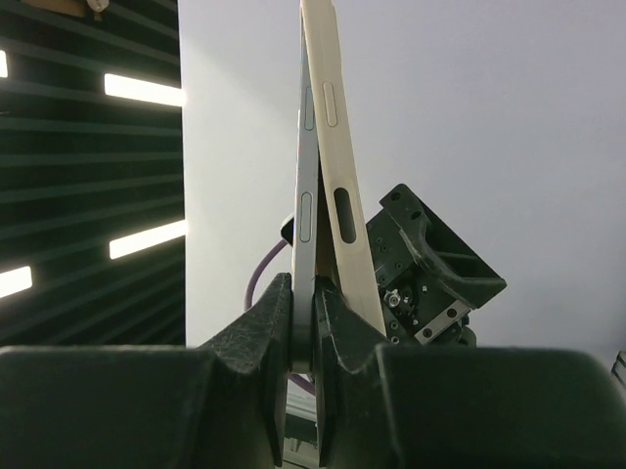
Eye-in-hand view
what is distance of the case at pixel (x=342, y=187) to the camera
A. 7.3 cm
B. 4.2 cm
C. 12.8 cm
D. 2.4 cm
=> C
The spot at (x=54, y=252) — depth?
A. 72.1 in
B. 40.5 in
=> A
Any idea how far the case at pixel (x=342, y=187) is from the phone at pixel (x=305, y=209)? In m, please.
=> 0.015 m
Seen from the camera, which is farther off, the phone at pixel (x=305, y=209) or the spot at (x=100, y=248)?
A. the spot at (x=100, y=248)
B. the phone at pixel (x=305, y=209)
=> A
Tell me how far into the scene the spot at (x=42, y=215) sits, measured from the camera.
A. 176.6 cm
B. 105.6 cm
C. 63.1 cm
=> A
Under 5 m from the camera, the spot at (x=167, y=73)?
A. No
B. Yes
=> B
